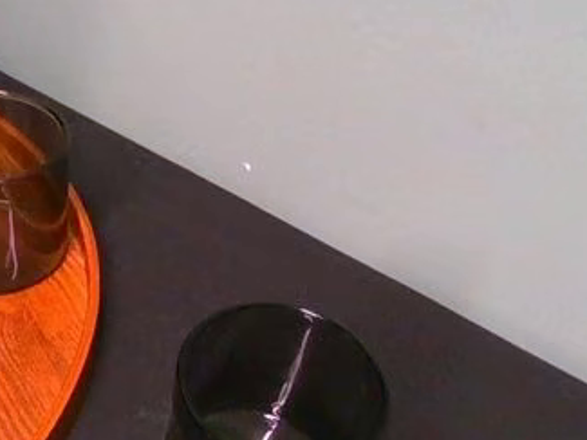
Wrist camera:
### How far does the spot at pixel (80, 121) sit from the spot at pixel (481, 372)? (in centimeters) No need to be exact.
27 centimeters

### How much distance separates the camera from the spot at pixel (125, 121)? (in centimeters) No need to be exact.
41 centimeters

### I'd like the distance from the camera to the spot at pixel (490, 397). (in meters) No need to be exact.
0.31 meters

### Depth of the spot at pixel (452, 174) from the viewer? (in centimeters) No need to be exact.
33 centimeters

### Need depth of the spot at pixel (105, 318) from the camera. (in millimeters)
295 millimeters

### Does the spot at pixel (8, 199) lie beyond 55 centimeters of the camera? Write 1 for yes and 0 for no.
0

